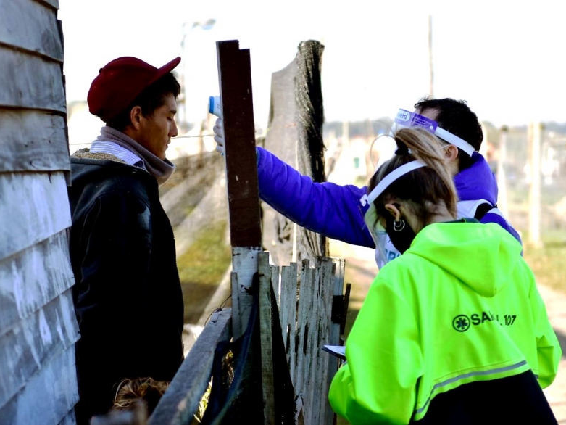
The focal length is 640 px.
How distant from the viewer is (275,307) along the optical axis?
1843mm

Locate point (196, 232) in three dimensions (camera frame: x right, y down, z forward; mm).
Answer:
(-769, 176, 5708)

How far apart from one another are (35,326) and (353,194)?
1.51 meters

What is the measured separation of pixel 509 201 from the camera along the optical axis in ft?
78.9

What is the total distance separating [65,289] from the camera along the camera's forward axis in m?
1.77

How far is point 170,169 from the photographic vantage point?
234 centimetres

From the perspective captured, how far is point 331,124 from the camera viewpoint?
44329 mm

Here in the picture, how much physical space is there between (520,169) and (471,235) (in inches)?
1139

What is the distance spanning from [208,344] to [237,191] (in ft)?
1.43

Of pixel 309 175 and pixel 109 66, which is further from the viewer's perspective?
pixel 309 175

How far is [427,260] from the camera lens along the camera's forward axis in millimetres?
1657

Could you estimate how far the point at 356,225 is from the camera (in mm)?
2720

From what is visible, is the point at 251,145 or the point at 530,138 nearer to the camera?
the point at 251,145

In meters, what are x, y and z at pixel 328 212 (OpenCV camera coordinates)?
(0.19, 0.00, 2.68)

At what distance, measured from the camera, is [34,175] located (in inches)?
63.7

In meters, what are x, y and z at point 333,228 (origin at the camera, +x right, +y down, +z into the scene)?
(0.21, 0.07, 2.69)

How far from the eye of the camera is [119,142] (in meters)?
2.16

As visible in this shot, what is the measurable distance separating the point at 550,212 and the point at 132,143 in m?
17.7

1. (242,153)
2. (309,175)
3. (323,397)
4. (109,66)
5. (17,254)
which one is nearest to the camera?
(17,254)

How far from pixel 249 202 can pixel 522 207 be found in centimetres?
2271

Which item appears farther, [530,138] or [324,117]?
[530,138]

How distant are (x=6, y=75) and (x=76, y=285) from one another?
31.4 inches

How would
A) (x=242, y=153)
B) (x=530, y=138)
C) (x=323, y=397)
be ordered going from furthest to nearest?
(x=530, y=138) > (x=323, y=397) > (x=242, y=153)
